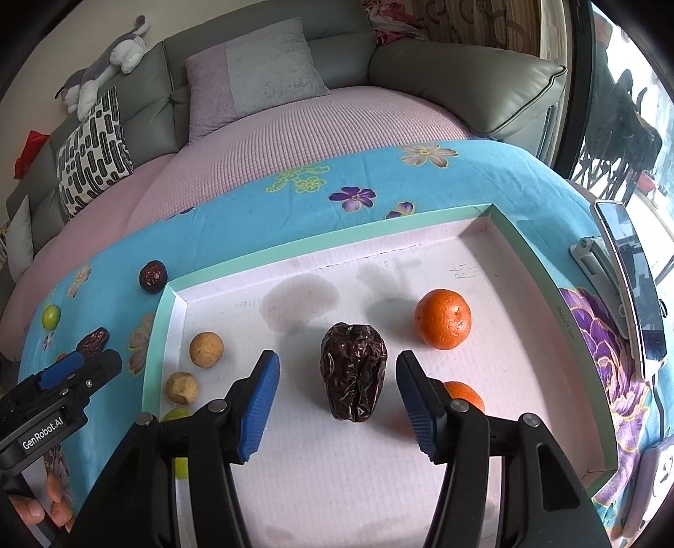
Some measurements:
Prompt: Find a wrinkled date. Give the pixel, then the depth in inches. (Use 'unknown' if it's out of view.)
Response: (354, 372), 5.0 in

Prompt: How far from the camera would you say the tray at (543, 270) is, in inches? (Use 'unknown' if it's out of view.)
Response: Roughly 5.4 in

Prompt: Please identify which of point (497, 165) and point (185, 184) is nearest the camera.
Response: Point (497, 165)

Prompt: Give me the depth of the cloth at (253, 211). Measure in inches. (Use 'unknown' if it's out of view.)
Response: Roughly 10.7 in

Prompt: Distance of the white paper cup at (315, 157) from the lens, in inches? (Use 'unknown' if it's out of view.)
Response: unknown

